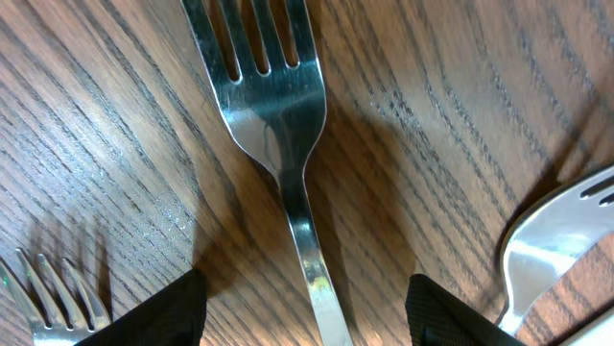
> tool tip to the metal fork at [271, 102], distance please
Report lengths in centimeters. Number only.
5.6
